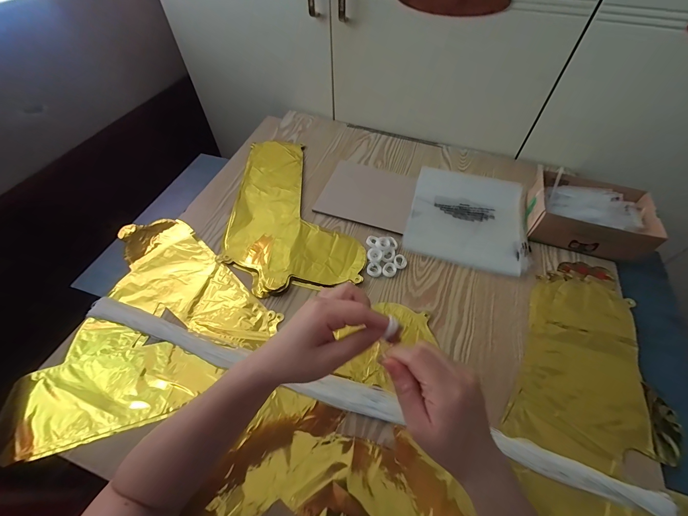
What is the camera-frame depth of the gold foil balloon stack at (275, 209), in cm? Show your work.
Edge pixels: (264, 141), (264, 298)
Real size across the line of sight ~ 31.2 cm
Size in the image = 298 - 141 = 157 px
Focal length ~ 300 px
Distance from the camera = focal length * real size / size in the image = 300 * 31.2 / 157 = 59.6 cm
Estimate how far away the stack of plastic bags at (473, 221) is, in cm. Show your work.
Edge pixels: (405, 227), (529, 251)
Real size across the line of sight ~ 24.3 cm
Size in the image = sqrt((529 - 405)**2 + (251 - 227)**2) = 126 px
Distance from the camera = focal length * real size / size in the image = 300 * 24.3 / 126 = 57.9 cm
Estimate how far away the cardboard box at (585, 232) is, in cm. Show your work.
Edge pixels: (526, 201), (667, 236)
Real size across the line of sight ~ 26.2 cm
Size in the image = sqrt((667 - 526)**2 + (236 - 201)**2) = 145 px
Distance from the camera = focal length * real size / size in the image = 300 * 26.2 / 145 = 54.2 cm
